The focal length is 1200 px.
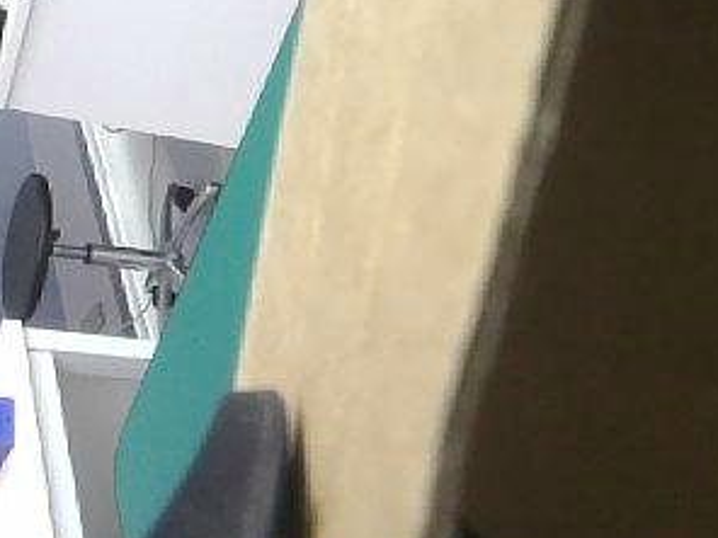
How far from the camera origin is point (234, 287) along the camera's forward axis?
607mm

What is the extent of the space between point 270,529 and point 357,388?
13 millimetres

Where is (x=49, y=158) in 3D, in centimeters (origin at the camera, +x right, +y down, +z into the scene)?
(-105.8, -37.7, 404.4)

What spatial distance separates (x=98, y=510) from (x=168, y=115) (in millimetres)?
900

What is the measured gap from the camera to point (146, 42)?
244.1 cm

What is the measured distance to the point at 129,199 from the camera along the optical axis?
11.732ft

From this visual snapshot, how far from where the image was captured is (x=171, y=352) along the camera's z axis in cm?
68.0

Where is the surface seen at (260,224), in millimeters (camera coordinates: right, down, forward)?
(-49, -22, 593)

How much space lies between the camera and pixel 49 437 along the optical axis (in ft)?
6.083

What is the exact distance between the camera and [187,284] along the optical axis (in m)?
0.679

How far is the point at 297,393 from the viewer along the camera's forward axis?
109 mm

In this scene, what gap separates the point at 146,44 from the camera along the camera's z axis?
2443 millimetres

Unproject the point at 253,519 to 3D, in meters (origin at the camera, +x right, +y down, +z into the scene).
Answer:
(-0.008, 0.019, 0.092)

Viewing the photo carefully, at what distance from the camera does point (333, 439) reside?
93mm
